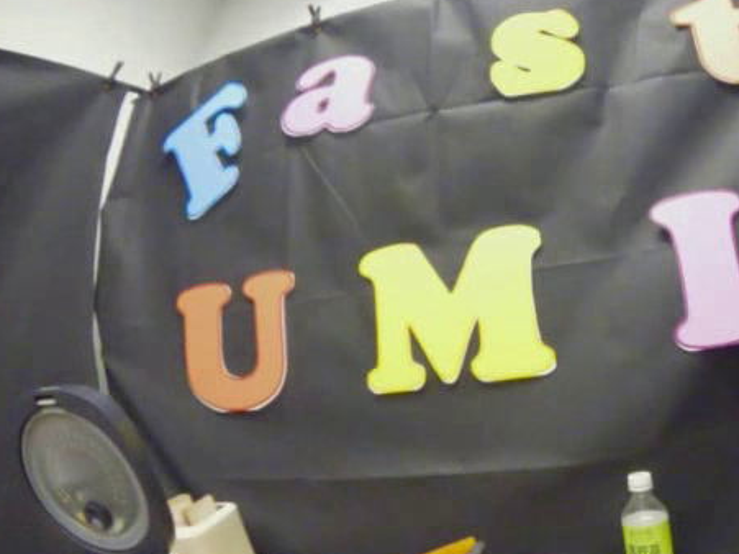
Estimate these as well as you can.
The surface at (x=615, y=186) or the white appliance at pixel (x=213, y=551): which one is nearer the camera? white appliance at pixel (x=213, y=551)
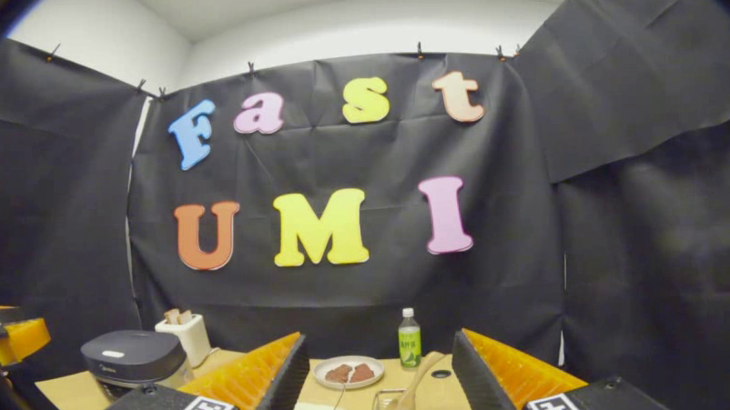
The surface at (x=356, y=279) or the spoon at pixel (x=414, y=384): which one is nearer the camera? spoon at pixel (x=414, y=384)
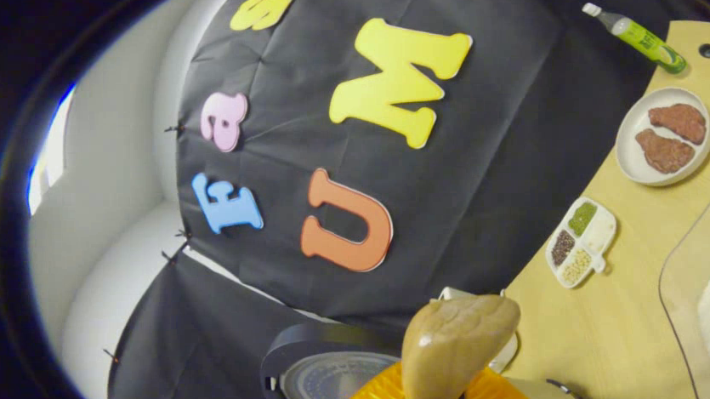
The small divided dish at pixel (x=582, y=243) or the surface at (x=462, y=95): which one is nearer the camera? small divided dish at pixel (x=582, y=243)
